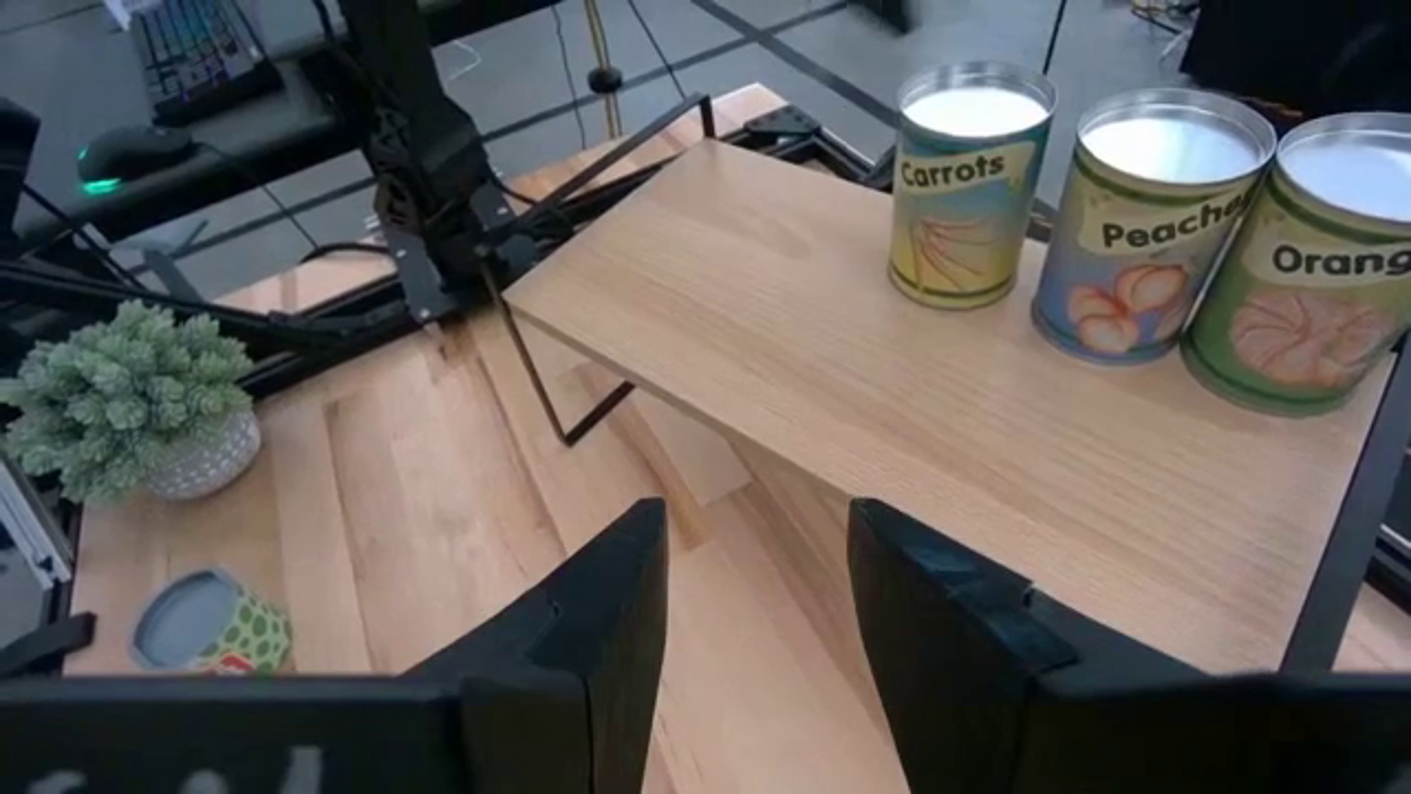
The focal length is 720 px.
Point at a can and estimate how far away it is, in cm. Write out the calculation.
Pixel: (977, 106)
Endpoints: (962, 306), (980, 62)
Size in the image = √((980 - 962)² + (306 - 62)²) = 245 px
Physical size ≈ 11.4 cm
Depth = focal length × physical size / size in the image = 720 × 11.4 / 245 = 33.5 cm
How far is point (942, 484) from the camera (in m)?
0.305
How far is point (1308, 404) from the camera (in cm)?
29.1
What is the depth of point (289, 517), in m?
0.537
